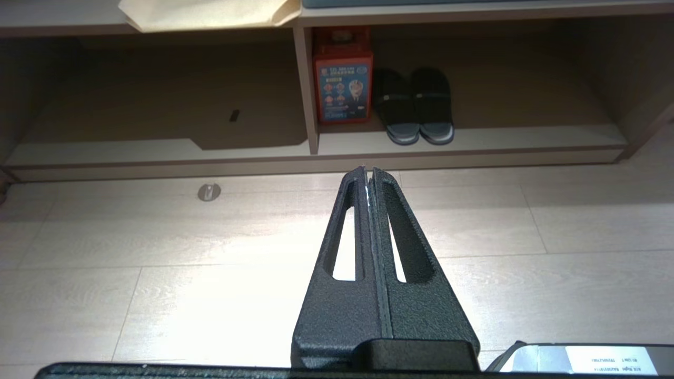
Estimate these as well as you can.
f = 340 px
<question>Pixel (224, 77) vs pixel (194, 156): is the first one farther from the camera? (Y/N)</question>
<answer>Y</answer>
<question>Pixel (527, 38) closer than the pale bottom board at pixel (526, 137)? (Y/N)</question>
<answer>N</answer>
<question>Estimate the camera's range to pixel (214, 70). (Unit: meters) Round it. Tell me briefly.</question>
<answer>1.04m from the camera.</answer>
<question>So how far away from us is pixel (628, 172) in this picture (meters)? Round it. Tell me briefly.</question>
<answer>Roughly 0.88m.</answer>
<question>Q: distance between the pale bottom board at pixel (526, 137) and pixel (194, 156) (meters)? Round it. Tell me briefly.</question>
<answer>About 0.84m apart.</answer>
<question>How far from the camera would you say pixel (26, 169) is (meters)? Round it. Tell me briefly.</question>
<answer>The depth is 0.87m.</answer>
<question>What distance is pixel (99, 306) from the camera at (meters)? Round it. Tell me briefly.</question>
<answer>Its depth is about 0.72m.</answer>
